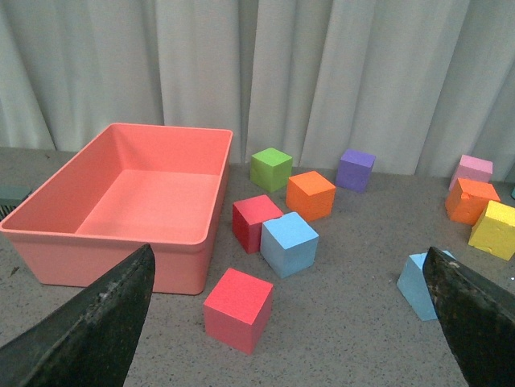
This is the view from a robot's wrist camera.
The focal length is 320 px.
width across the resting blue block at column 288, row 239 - 8.6 centimeters
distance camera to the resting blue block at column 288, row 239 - 43.0 centimeters
